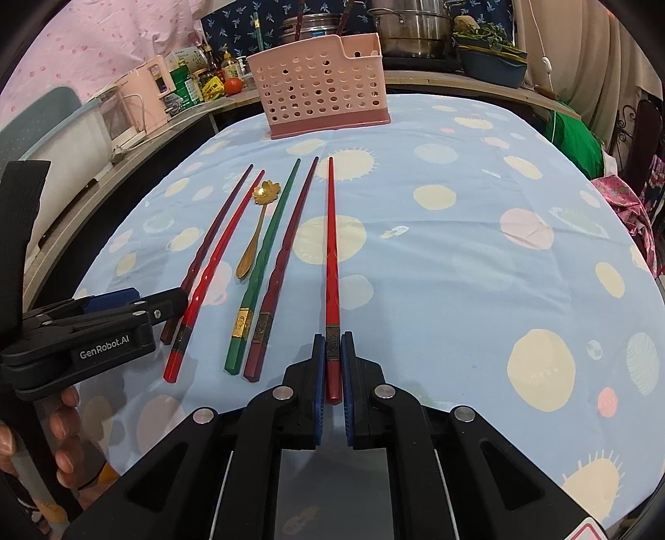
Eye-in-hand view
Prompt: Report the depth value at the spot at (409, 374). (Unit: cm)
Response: 11

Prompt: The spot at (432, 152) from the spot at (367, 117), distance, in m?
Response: 0.13

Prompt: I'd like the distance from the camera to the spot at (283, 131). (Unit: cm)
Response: 34

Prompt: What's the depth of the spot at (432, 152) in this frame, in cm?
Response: 24

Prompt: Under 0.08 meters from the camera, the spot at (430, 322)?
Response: no

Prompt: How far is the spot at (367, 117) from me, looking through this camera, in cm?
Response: 31

